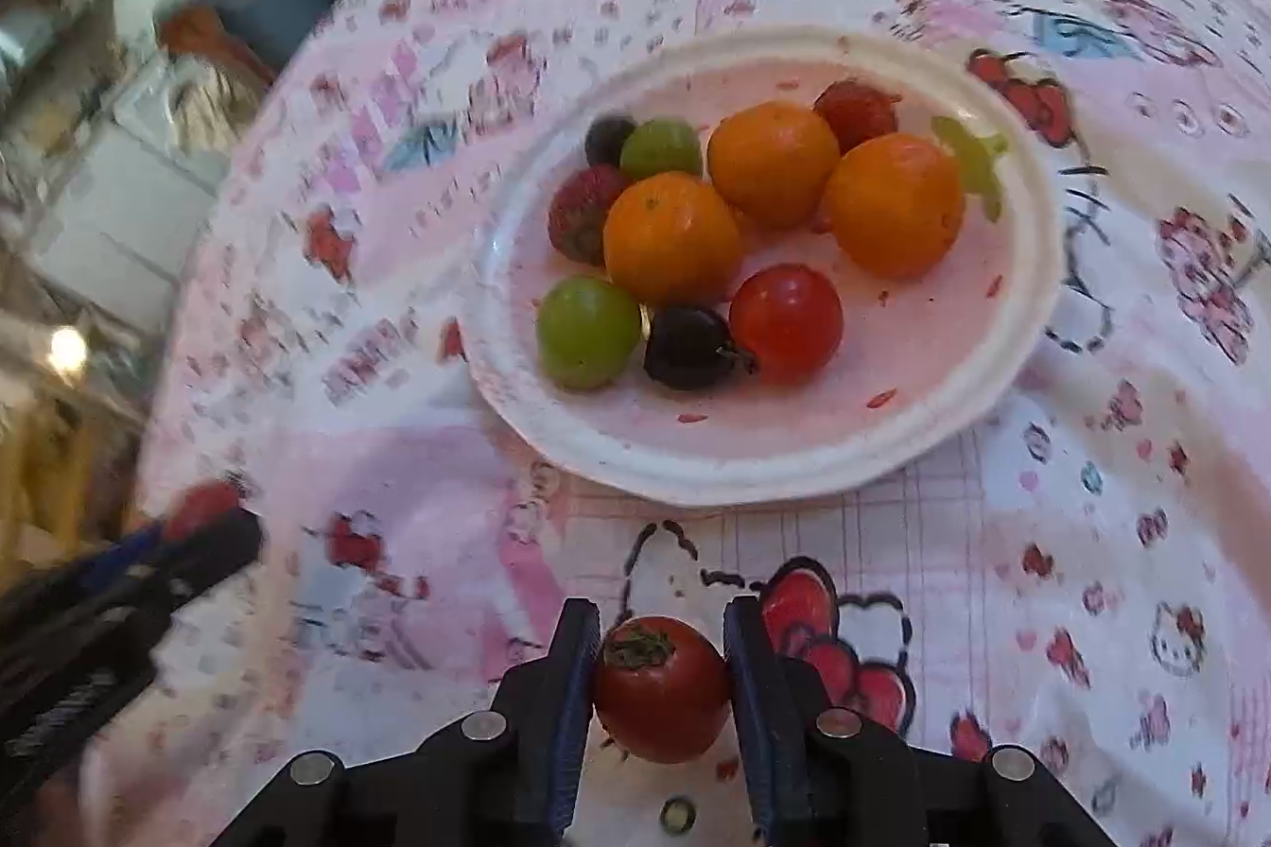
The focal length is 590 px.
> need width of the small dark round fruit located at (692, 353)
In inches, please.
1.0 inches
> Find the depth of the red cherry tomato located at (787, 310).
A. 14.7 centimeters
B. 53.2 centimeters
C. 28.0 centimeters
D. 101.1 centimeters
A
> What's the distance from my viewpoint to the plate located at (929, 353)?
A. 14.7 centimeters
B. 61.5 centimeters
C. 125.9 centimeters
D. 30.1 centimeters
A
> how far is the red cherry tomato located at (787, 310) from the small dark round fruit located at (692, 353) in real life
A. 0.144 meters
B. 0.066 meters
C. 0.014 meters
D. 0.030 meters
D
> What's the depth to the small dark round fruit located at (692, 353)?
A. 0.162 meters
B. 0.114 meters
A
